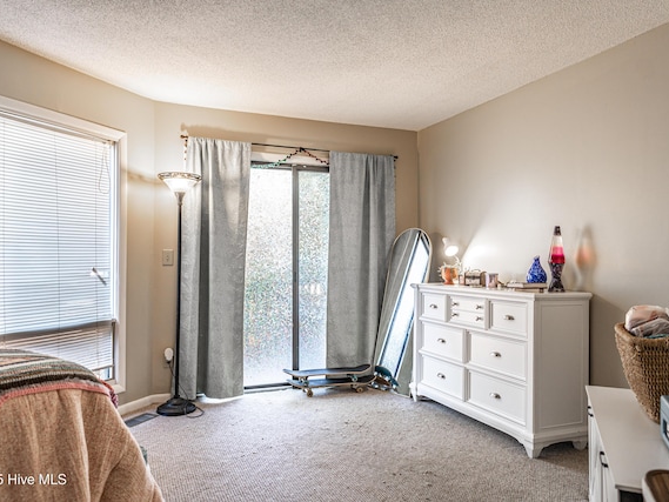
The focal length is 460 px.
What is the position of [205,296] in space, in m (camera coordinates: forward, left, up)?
(3.89, 1.10, -0.39)

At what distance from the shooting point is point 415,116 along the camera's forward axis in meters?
4.18

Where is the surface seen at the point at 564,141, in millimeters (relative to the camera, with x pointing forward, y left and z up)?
(3039, -1536, 729)

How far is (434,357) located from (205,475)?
189 cm

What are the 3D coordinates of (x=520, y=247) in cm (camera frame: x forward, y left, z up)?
(337, -137, 3)

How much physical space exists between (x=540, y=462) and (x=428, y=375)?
113cm

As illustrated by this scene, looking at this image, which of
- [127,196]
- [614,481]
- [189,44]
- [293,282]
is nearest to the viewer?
[614,481]

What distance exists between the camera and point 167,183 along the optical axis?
3.49m

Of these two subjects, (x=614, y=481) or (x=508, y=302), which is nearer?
(x=614, y=481)

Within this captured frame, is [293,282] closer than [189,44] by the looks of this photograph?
No

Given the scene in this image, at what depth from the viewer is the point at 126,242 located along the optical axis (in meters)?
3.52

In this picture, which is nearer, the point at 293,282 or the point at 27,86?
the point at 27,86

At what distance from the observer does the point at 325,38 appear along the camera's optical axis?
262cm

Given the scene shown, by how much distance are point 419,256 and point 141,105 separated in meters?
2.71

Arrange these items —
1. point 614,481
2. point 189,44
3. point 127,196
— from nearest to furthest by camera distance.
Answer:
point 614,481, point 189,44, point 127,196

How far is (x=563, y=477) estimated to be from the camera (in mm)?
2447

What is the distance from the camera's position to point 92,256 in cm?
331

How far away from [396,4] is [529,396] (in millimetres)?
2311

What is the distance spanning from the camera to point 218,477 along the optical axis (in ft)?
8.08

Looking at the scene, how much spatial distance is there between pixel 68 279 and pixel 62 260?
14cm

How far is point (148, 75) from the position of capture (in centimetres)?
322

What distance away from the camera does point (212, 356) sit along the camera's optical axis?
382 cm

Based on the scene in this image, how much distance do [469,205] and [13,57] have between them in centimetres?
339
